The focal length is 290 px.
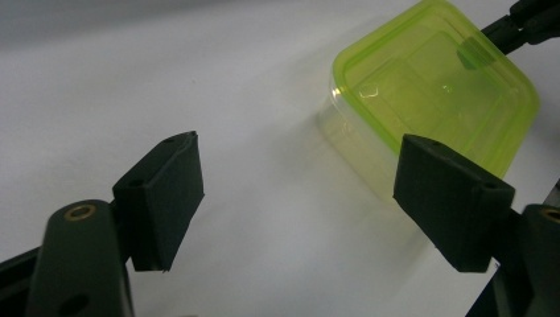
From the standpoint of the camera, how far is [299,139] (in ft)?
0.60

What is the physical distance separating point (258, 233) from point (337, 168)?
0.220ft

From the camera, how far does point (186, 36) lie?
7.24 inches

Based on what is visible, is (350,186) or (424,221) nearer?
(424,221)

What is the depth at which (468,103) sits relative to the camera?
210 mm

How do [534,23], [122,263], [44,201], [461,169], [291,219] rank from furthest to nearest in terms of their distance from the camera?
1. [534,23]
2. [291,219]
3. [44,201]
4. [461,169]
5. [122,263]

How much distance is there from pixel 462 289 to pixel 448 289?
0.48 inches

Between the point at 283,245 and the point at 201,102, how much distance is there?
0.09 m

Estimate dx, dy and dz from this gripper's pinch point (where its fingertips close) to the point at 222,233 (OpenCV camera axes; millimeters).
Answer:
(-34, 42, 36)

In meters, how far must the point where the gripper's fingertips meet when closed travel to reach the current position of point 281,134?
0.07

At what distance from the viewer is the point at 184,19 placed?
7.41 inches

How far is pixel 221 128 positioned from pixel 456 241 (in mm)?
127

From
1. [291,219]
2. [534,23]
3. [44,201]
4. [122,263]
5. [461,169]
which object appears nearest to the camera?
[122,263]

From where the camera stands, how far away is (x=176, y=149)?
8.7 cm

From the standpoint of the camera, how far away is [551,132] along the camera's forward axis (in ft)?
0.95

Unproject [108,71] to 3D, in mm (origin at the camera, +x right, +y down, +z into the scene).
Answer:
(-94, -48, 157)

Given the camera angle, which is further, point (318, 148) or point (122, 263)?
point (318, 148)

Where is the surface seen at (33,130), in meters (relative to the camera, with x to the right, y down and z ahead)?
(-0.116, -0.013, 0.133)

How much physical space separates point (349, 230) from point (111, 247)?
5.37 inches

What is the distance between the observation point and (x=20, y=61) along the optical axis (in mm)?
143

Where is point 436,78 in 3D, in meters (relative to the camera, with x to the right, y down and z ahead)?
(0.117, -0.060, 0.214)

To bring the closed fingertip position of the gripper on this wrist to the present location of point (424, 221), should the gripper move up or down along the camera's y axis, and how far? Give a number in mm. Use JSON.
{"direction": "down", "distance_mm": 25}

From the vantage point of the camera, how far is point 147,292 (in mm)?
124

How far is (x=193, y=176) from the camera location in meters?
0.10

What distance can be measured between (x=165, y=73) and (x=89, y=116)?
4.8cm

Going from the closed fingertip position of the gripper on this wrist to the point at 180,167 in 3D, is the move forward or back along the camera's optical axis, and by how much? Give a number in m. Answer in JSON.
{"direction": "back", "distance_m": 0.021}

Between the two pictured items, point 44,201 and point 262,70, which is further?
point 262,70
